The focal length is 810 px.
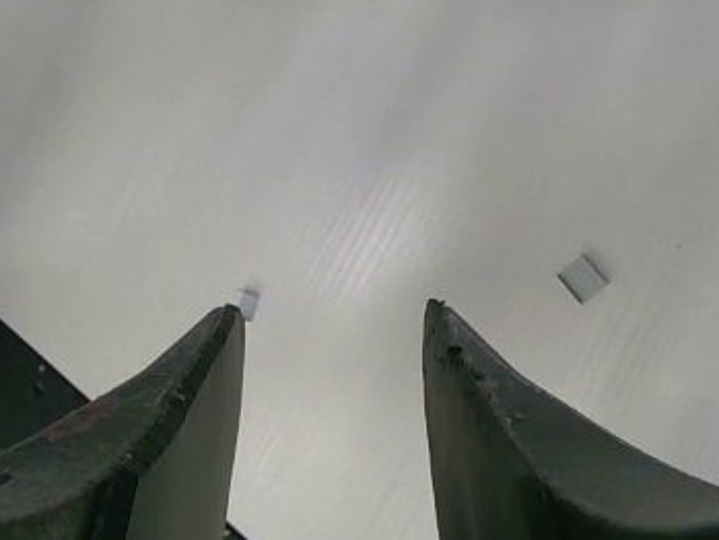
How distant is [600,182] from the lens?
1.034 feet

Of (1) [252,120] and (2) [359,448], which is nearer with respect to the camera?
(2) [359,448]

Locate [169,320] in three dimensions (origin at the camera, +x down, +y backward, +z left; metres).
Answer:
(0.025, -0.403, 0.094)

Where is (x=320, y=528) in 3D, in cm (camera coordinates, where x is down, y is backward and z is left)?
(10.8, -34.5, 1.6)

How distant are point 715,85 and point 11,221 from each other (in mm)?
384

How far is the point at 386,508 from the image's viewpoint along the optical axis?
33.3 cm

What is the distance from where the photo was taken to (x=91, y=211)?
0.443 metres

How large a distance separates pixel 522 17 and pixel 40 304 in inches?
11.73

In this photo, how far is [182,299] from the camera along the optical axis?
402 millimetres

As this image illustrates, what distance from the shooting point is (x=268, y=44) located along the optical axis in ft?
1.331

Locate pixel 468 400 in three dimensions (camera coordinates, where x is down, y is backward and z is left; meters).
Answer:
(0.016, -0.100, -0.013)

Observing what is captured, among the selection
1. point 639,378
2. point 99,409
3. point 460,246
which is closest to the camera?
point 99,409

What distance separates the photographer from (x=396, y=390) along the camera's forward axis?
340 millimetres

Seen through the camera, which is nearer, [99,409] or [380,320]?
[99,409]

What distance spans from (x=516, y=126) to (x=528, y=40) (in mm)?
39

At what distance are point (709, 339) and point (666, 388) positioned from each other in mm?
23

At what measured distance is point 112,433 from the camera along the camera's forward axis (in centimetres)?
8.7

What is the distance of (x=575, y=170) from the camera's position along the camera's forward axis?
0.321 m

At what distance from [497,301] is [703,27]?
0.133 metres

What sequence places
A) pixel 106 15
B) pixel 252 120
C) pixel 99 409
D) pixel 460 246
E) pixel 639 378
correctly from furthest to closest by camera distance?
pixel 106 15
pixel 252 120
pixel 460 246
pixel 639 378
pixel 99 409

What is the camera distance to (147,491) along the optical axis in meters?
0.075

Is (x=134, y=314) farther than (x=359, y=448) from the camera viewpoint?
Yes

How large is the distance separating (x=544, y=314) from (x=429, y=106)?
4.19 inches
